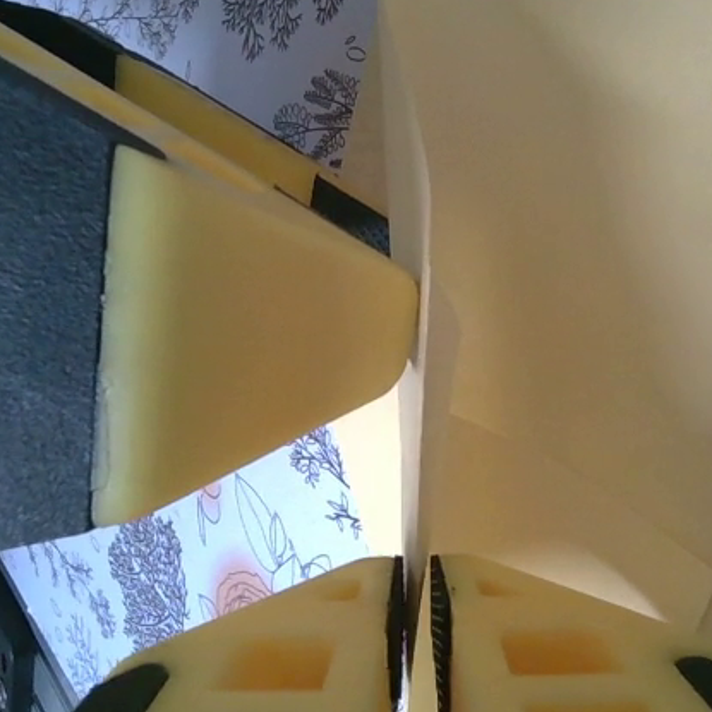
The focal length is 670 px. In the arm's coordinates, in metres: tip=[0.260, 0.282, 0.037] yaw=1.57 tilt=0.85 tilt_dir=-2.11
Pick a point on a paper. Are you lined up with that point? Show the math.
Paper: pixel (685, 120)
Spot straight below the gripper: (522, 538)
Gap right in the picture ≈ 0.027 m
Gap up in the picture ≈ 0.063 m
Picture right, in the arm's axes = (cos(yaw), sin(yaw)) = (cos(1.57), sin(1.57)) = (0.001, 1.000)
Picture up, in the arm's axes = (-sin(yaw), cos(yaw)) = (-1.000, 0.001)
Move = gap right * picture right + gap up * picture up = 0.027 * (0.001, 1.000) + 0.063 * (-1.000, 0.001) = (-0.063, 0.027) m
New position = tip + move = (0.260, 0.282) + (-0.063, 0.027) = (0.197, 0.309) m
Distance to move = sqrt((-0.063)^2 + 0.027^2) = 0.069 m
Lined up (within 0.02 m)? 0.069 >= 0.02, so no
